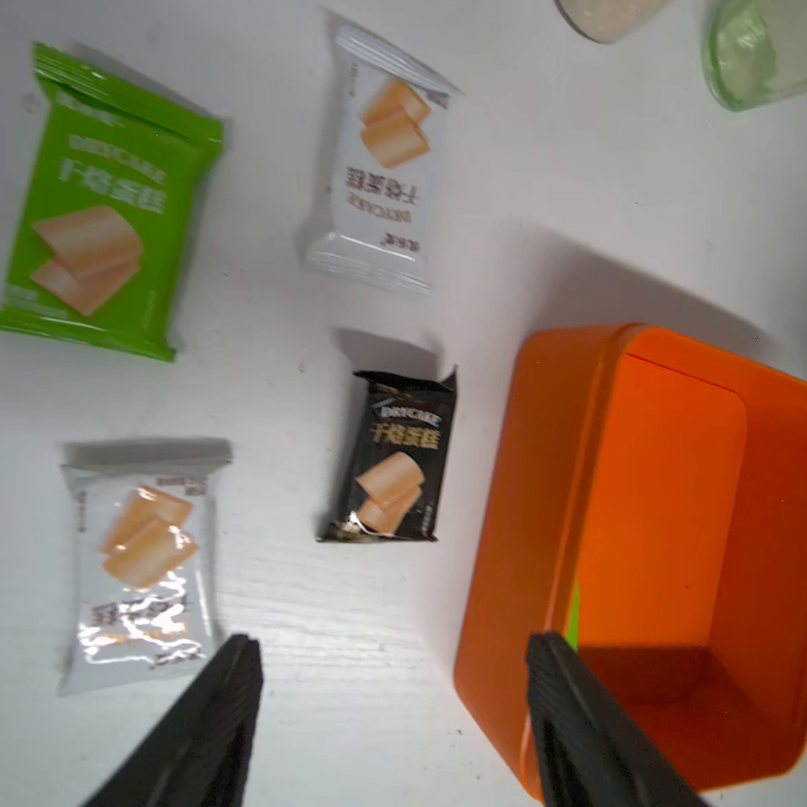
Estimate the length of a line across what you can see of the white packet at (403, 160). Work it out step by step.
Real size: about 4.3 cm
Edge pixels: (337, 152), (440, 166)
Apparent size = sqrt((440 - 337)^2 + (166 - 152)^2) = 104 px
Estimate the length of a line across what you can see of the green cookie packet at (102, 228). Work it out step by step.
Real size: about 8.0 cm
Edge pixels: (81, 343), (130, 84)
Apparent size = sqrt((130 - 81)^2 + (343 - 84)^2) = 264 px
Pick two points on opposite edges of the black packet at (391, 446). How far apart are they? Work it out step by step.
Real size: about 6.4 cm
Edge pixels: (377, 541), (402, 376)
Apparent size = sqrt((402 - 377)^2 + (541 - 376)^2) = 167 px
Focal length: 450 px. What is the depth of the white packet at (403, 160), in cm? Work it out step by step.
Depth = focal length * real size / apparent size = 450 * 4.3 / 104 = 18.6 cm
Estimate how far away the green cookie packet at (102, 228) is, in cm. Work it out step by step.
Depth = focal length * real size / apparent size = 450 * 8.0 / 264 = 13.6 cm
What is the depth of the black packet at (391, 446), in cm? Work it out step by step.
Depth = focal length * real size / apparent size = 450 * 6.4 / 167 = 17.2 cm
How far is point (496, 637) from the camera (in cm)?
19.8
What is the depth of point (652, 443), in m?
0.259
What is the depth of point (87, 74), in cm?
14.0
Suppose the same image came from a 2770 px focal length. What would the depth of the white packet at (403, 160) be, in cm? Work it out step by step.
Depth = focal length * real size / apparent size = 2770 * 4.3 / 104 = 114.5 cm
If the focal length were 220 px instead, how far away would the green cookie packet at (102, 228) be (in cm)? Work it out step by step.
Depth = focal length * real size / apparent size = 220 * 8.0 / 264 = 6.7 cm
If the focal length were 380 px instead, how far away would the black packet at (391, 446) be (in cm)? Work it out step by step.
Depth = focal length * real size / apparent size = 380 * 6.4 / 167 = 14.6 cm
